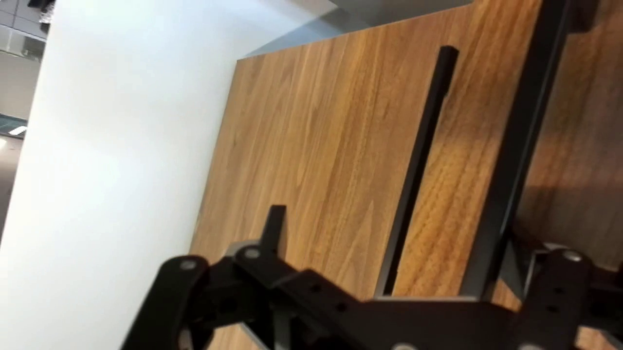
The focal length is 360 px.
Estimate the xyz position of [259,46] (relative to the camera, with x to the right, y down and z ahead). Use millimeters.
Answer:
(-116, -275, 756)

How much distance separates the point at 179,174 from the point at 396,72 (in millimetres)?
524

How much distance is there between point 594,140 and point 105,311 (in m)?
0.827

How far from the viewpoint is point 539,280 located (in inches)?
3.72

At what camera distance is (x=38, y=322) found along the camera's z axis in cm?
67.0

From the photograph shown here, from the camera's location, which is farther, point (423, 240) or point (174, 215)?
point (174, 215)

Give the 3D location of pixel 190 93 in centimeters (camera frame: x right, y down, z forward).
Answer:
(-24.6, -16.5, 70.8)

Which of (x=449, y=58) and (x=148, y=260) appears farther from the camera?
(x=148, y=260)

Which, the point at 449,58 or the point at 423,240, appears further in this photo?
the point at 423,240

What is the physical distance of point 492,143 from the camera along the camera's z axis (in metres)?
0.268

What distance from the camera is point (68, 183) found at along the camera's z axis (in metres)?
0.645

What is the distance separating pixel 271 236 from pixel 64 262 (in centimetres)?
72.0

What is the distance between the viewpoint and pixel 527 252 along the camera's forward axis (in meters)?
0.125

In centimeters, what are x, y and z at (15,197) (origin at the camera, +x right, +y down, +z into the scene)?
(-51.7, 3.6, 61.9)

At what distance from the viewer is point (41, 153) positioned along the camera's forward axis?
62.0cm

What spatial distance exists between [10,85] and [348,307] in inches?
247.80

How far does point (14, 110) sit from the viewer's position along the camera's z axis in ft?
15.806

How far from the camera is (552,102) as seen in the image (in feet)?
0.787

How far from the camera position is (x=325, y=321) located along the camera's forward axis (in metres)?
0.080

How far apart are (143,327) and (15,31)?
20.727 ft

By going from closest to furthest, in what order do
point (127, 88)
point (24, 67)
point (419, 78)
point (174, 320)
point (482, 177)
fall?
1. point (174, 320)
2. point (482, 177)
3. point (419, 78)
4. point (127, 88)
5. point (24, 67)

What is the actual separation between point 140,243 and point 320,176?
48.1cm

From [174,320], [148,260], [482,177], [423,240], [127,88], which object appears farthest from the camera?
[148,260]
